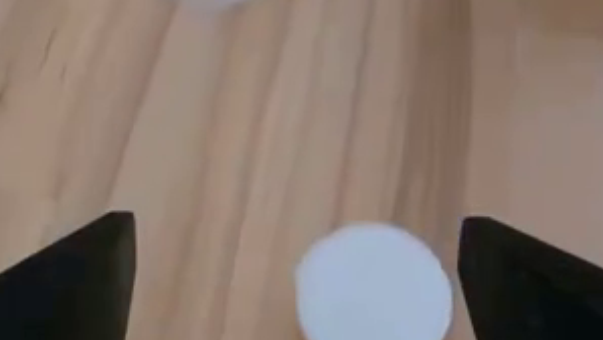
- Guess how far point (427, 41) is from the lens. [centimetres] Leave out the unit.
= 31
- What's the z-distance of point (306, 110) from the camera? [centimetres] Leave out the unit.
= 29
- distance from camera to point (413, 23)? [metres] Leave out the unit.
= 0.31
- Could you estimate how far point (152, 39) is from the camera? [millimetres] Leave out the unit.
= 302
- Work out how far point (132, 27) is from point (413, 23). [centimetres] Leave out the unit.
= 13
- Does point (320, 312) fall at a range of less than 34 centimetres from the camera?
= Yes
